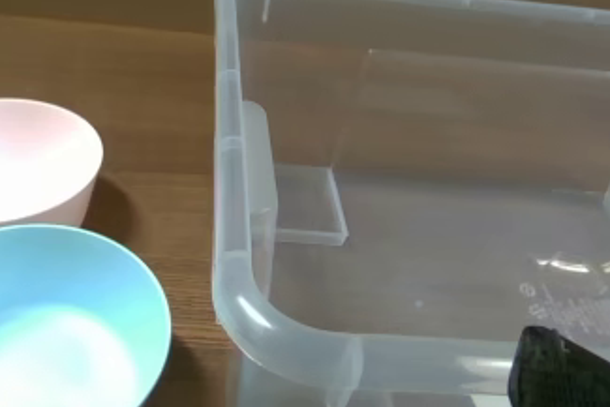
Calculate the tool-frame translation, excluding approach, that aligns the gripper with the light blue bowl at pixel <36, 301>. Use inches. Move the gripper 4 inches to the left and 5 inches down.
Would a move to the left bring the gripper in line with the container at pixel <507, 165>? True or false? false
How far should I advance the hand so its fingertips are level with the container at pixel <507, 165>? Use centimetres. Still 31 centimetres.
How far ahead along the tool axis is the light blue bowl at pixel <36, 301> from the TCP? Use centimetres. About 16 centimetres, forward only.
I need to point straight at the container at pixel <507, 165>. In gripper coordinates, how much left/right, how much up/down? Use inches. In the tool frame, pointing the fingers straight at the container at pixel <507, 165> calls for a shift of 8 inches to the right and 5 inches down.
